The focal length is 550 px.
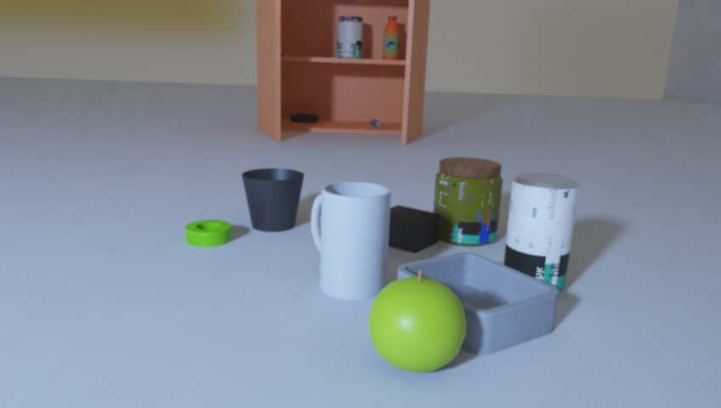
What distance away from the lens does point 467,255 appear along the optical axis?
0.58 metres

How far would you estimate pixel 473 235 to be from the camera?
2.348 ft

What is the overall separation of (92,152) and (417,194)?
814 millimetres

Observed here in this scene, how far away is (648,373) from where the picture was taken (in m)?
0.43

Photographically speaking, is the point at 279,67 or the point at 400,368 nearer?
the point at 400,368

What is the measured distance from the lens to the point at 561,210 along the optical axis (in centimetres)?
54.6

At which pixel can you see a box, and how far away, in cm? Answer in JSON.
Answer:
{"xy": [412, 229], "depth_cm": 68.6}

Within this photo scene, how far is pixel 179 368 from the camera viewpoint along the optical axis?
419 mm

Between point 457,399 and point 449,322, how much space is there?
0.05 m

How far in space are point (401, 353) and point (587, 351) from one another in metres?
0.18

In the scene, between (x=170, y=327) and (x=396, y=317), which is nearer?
(x=396, y=317)

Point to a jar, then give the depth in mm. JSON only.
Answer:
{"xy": [468, 201], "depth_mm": 704}

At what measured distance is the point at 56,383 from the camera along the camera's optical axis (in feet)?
1.29

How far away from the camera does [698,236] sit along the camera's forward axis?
80.8 centimetres

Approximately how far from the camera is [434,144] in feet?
5.38

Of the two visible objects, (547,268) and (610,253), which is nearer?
(547,268)

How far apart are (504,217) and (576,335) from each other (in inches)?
15.56

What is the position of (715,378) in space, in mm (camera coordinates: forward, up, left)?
(432, -138, -281)

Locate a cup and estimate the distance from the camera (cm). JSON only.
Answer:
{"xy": [273, 197], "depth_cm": 73.5}

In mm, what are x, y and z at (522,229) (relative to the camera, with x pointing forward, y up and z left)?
(562, -26, -167)
